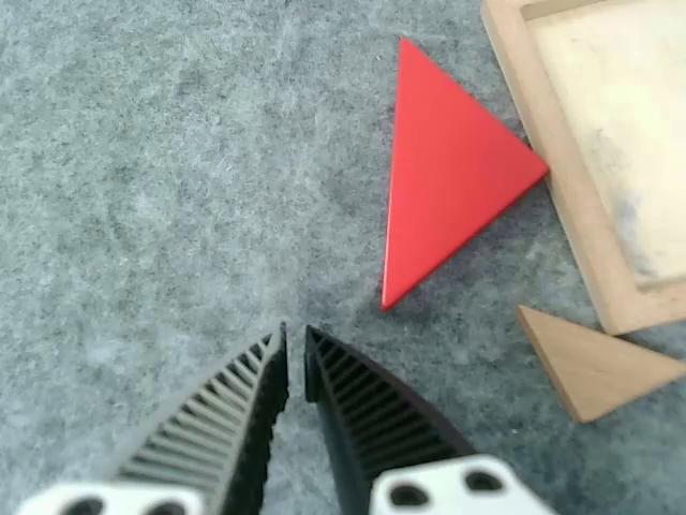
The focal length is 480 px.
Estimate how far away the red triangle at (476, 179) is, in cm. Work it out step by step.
Real span ≈ 4.3 cm
Opposite edges: (390, 174), (534, 184)
Apparent span = √((534 - 390)² + (184 - 174)²) = 144 px
Depth = focal length × real span / apparent span = 480 × 4.3 / 144 = 14.3 cm
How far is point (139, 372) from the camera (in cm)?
15.2
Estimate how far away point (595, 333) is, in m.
0.136
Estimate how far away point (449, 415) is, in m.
0.139
